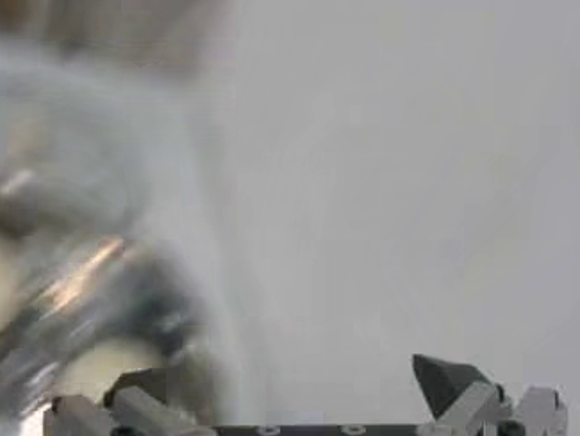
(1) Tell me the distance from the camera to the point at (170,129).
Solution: around 84.1 centimeters
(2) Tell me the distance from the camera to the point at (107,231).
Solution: around 40.4 centimeters
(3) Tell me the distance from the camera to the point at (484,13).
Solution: around 41.7 centimeters
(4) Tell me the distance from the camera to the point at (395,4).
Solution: around 50.5 centimeters
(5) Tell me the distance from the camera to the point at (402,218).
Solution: around 46.7 centimeters
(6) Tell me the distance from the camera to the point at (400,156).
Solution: around 47.8 centimeters
